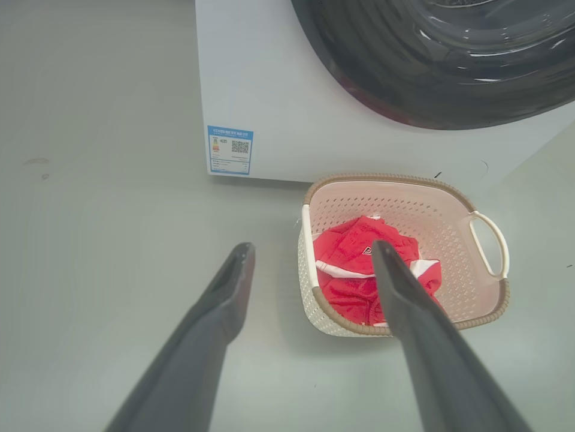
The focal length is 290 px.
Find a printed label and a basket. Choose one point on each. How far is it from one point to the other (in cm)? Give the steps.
Printed label: at (230, 141), depth ≈ 45.3 cm
Basket: at (422, 207), depth ≈ 51.8 cm
Offset across the image ≈ 33.3 cm
Depth offset = 51.8 - 45.3 = 6.5 cm
Total distance = √(offset across the image² + depth offset²) = √(33.3² + 6.5²) = 33.9 cm
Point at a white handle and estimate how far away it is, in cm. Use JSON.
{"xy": [478, 215], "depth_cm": 46.1}
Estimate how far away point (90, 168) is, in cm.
49.3
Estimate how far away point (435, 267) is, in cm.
42.7
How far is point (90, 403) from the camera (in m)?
0.35
